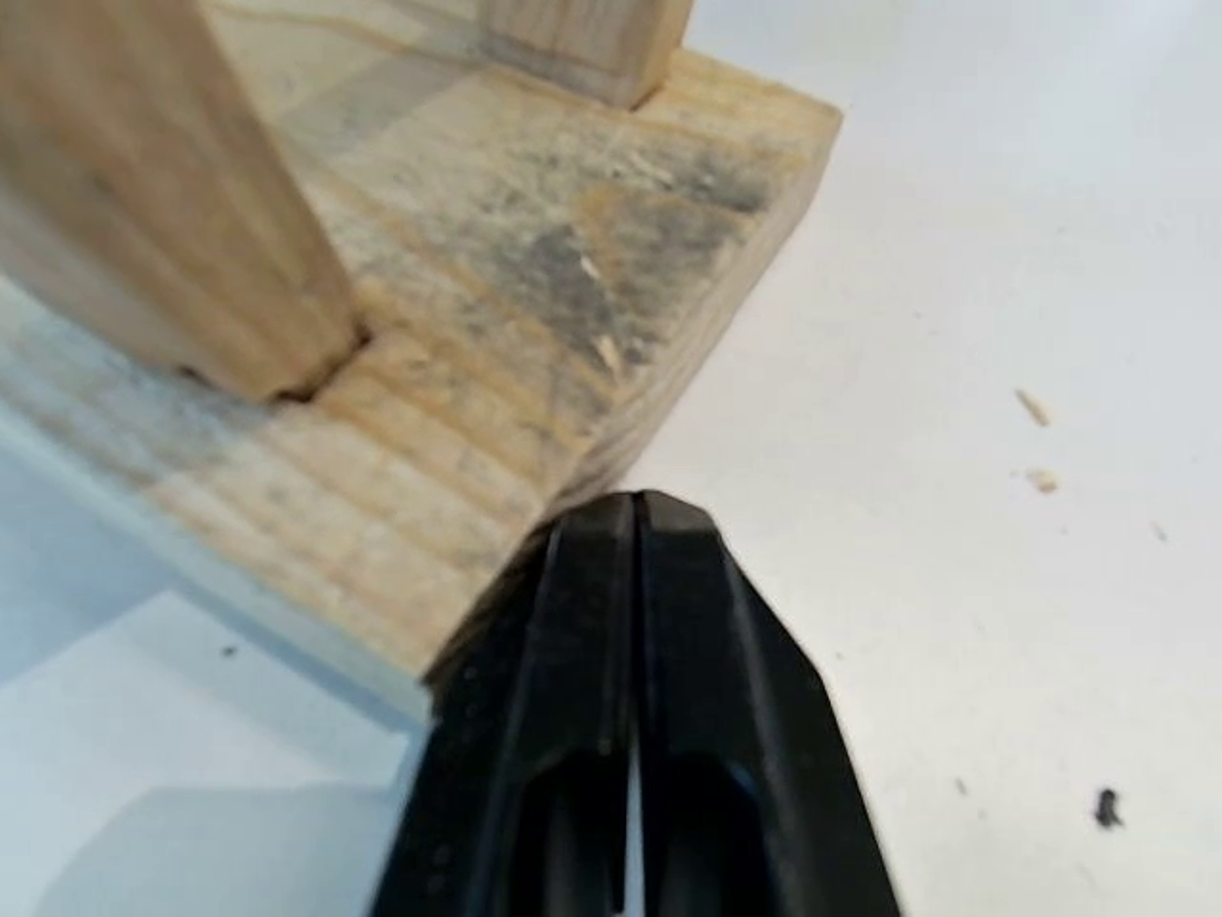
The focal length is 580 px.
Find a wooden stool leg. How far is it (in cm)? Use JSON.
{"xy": [608, 48], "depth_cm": 12.1}
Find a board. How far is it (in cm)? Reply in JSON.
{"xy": [548, 249], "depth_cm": 10.3}
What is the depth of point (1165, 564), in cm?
10.5
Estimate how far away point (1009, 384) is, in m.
0.124
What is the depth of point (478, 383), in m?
0.087
